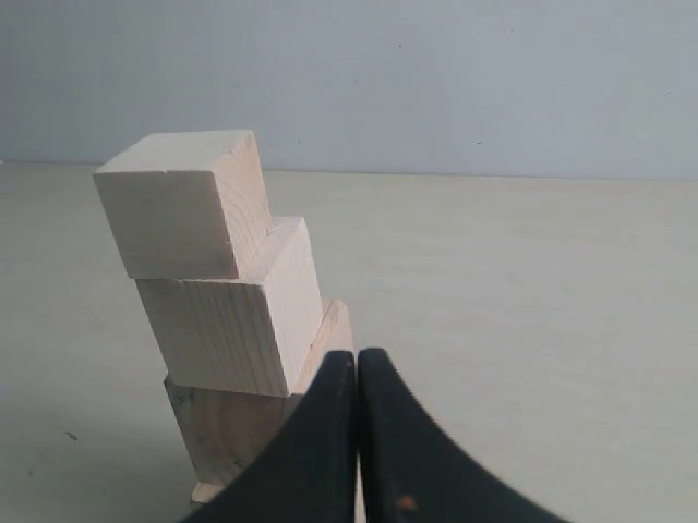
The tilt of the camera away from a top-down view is 58°.
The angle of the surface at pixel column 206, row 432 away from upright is 0°.
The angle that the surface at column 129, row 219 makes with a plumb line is 1°.
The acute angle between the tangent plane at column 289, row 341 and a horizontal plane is 89°.
